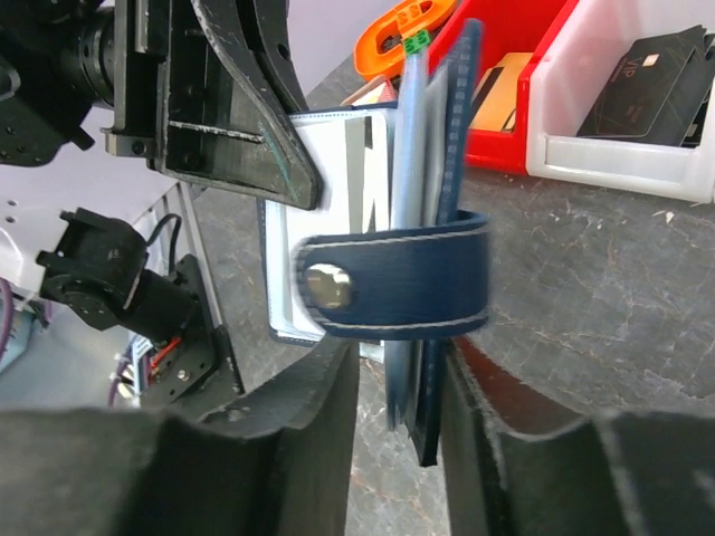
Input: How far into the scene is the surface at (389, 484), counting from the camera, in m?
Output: 0.307
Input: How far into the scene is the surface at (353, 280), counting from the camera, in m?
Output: 0.100
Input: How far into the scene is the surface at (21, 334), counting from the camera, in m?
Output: 0.761
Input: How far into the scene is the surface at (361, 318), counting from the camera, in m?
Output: 0.101
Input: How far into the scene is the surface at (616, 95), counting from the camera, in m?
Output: 0.343
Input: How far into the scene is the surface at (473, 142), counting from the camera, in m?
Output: 0.371
